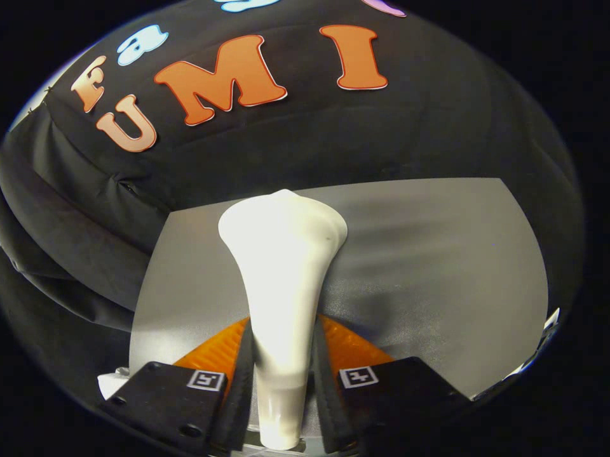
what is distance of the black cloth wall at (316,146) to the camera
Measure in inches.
approximately 30.0 inches
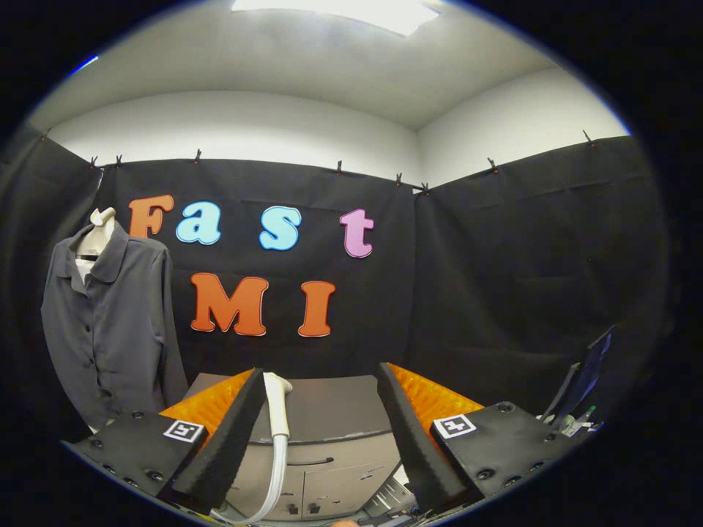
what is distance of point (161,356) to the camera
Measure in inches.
approximately 15.7 inches
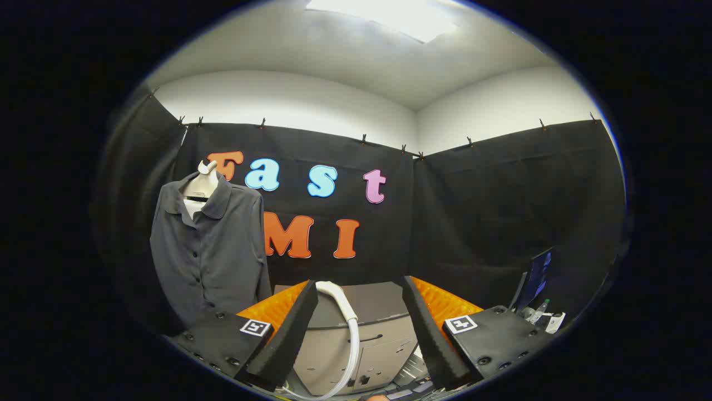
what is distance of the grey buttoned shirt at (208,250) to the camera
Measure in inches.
approximately 15.5 inches
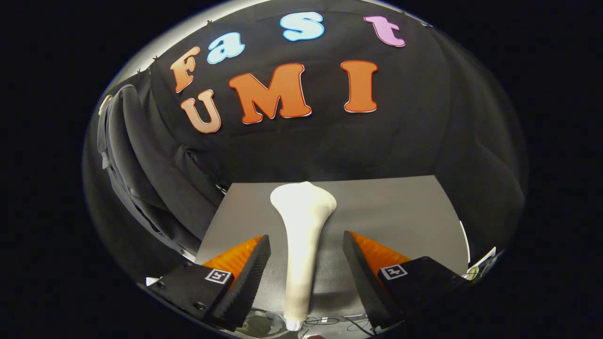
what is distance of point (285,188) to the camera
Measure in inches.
approximately 13.7 inches
